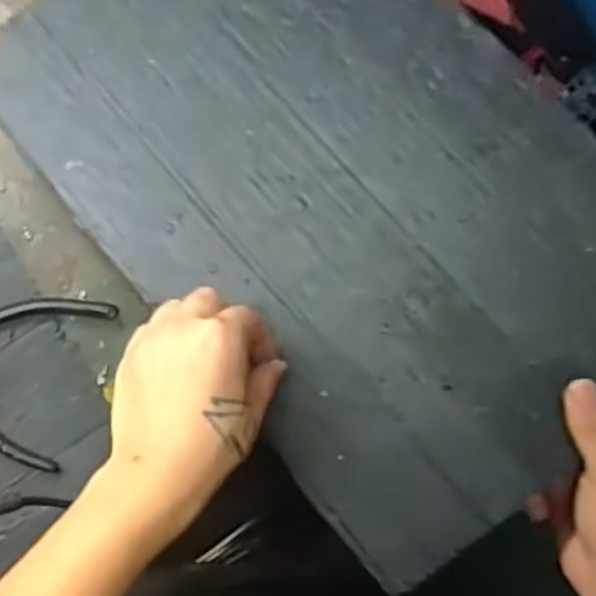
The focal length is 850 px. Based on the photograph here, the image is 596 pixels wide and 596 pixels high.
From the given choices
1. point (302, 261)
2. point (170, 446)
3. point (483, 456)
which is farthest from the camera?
point (302, 261)

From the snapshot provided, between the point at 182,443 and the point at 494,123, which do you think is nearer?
the point at 182,443

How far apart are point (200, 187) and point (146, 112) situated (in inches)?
2.42

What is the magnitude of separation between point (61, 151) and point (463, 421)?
306mm

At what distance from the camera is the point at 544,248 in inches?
20.64

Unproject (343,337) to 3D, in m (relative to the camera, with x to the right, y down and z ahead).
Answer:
(0.026, 0.025, 0.528)

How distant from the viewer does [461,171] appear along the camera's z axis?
1.764ft

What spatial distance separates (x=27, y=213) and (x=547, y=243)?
330 millimetres

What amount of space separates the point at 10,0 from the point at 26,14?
0.014 m

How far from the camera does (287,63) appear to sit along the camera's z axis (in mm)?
567

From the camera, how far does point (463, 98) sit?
1.793 ft

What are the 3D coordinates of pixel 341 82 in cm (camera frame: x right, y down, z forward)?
(2.4, -13.1, 56.3)

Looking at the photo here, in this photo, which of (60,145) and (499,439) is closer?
(499,439)

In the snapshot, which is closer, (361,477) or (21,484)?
(361,477)

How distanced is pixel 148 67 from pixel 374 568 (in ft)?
1.133

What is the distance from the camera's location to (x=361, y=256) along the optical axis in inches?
21.15

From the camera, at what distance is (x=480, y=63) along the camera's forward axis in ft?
1.803

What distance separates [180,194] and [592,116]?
0.582 meters

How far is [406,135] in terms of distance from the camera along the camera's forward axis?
1.799ft

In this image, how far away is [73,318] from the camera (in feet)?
1.894

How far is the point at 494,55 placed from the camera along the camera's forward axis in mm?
551

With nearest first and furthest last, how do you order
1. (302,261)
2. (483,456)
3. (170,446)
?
(170,446), (483,456), (302,261)

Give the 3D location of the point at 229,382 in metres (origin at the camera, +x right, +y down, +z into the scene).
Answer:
(-0.035, 0.043, 0.437)
